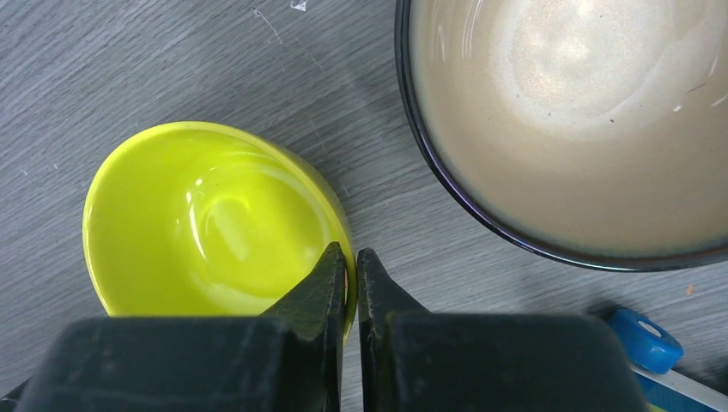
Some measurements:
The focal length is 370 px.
(1) Tell me whether the lime green bowl at (206, 223) is left or right of the end effector.
Solution: left
(2) What's the z-distance of the lime green bowl at (206, 223) from the camera in inches? Number only.
Solution: 7.0
(3) How far must you still advance to be level with the dark-rimmed bowl at (574, 112) in inches? Number only.
Solution: 1.5
(4) How far does the dark-rimmed bowl at (574, 112) sit to either side of the jaws in inches? Number only. Positive means right.
Solution: 3.4
